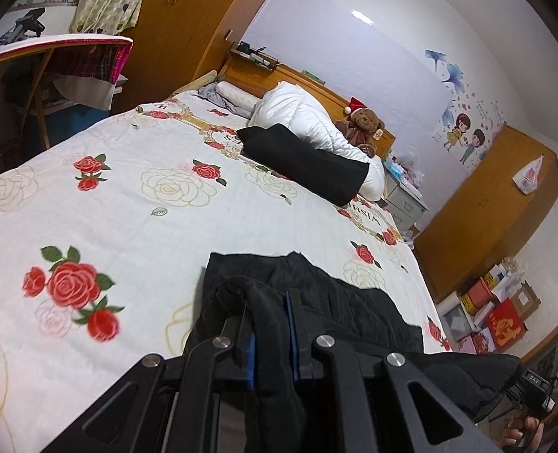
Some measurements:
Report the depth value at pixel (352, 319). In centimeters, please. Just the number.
34.0
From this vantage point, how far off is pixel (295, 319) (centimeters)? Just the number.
9.1
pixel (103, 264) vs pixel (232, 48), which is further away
pixel (232, 48)
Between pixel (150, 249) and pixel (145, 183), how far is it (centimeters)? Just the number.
20.7
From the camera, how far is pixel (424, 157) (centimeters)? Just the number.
180.0
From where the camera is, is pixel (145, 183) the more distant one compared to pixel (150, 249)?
Yes.
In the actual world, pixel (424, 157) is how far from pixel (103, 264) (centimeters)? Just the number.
235.4
